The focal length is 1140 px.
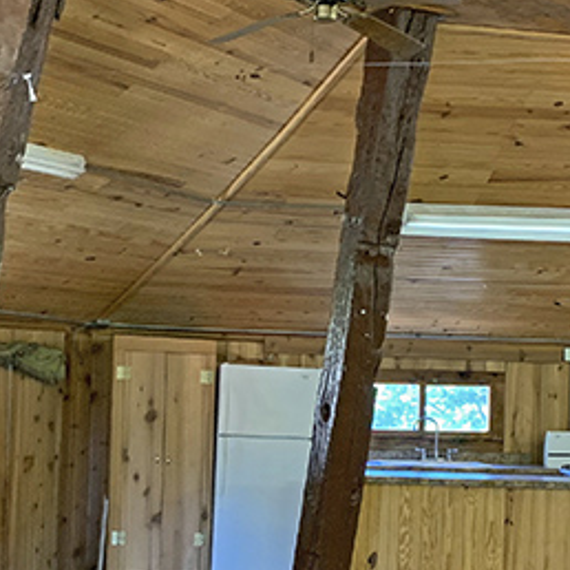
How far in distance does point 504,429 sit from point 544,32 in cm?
373

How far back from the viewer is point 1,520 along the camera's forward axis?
7.46 meters

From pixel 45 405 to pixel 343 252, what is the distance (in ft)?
10.2

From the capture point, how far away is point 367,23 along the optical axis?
4407 mm

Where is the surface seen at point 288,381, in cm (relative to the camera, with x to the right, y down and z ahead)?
(2, 63, 750)

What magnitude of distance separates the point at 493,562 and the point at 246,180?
265 cm

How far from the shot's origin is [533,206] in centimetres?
713

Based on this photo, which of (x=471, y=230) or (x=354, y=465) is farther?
(x=471, y=230)

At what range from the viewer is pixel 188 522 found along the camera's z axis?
7.59 metres

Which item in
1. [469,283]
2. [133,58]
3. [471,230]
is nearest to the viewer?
[133,58]

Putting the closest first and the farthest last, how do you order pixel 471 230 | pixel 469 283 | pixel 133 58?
pixel 133 58 < pixel 471 230 < pixel 469 283

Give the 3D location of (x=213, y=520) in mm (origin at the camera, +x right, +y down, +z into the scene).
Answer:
(-479, 1564, 7506)

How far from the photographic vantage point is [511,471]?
286 inches

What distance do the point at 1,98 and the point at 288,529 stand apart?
613 centimetres

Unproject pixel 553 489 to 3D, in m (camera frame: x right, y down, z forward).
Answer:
(1.54, 1.17, 6.44)

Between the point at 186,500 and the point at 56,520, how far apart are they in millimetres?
1007

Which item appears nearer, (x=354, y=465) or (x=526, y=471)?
(x=354, y=465)

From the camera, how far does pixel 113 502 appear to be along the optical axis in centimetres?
750

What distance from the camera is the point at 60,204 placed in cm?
651

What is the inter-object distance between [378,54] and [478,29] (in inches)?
22.0

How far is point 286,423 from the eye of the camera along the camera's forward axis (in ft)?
24.6

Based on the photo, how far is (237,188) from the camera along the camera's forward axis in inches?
270

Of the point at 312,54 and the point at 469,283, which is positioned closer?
the point at 312,54
